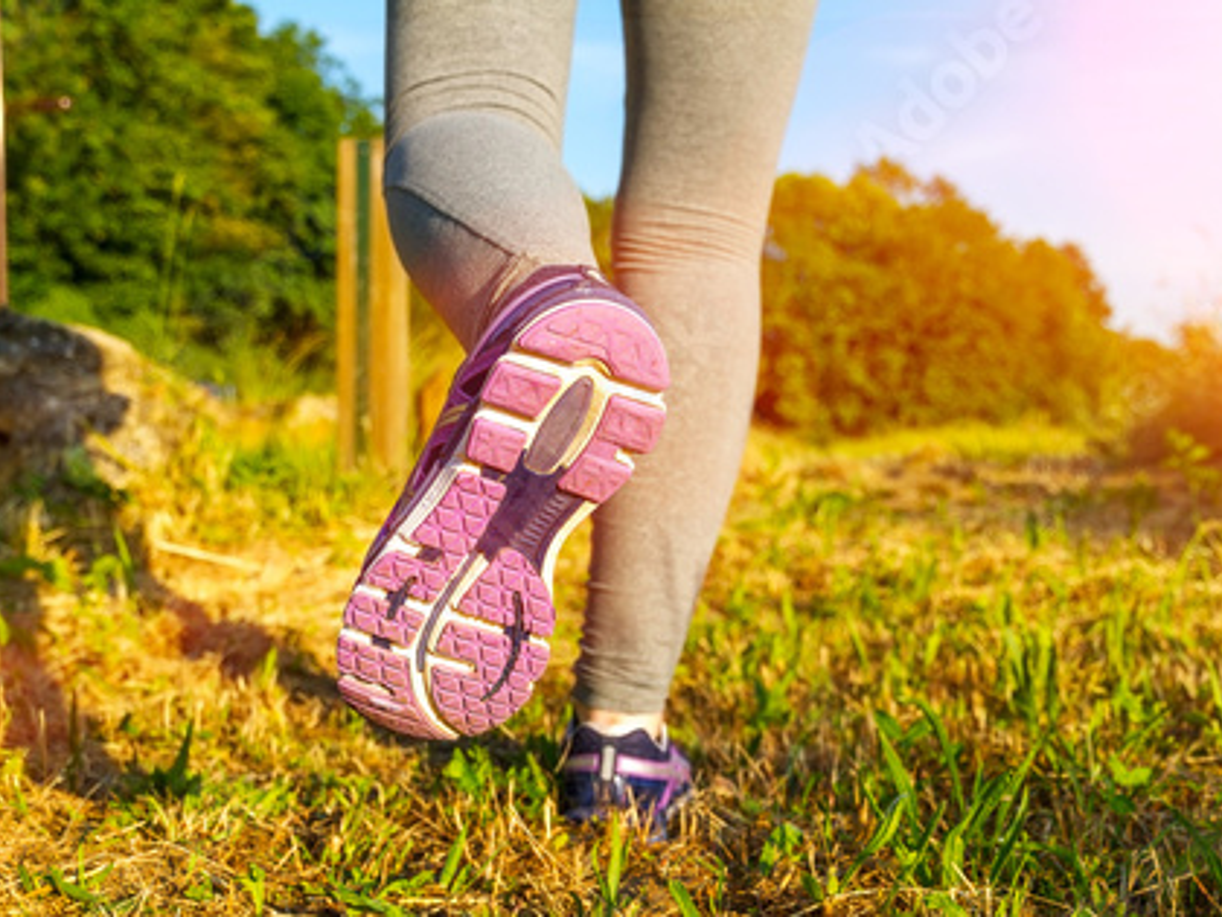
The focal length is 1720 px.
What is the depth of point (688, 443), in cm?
98.3
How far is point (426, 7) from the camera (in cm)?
92.5
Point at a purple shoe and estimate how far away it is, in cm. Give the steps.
Location: (501, 507)
Edge pixels: (397, 729), (606, 286)
Apparent size = √((606 − 397)² + (729 − 286)²) = 490 px
Real size ≈ 25.0 cm
Distance = focal length × real size / apparent size = 1720 × 25.0 / 490 = 87.8 cm
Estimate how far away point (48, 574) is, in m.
1.307
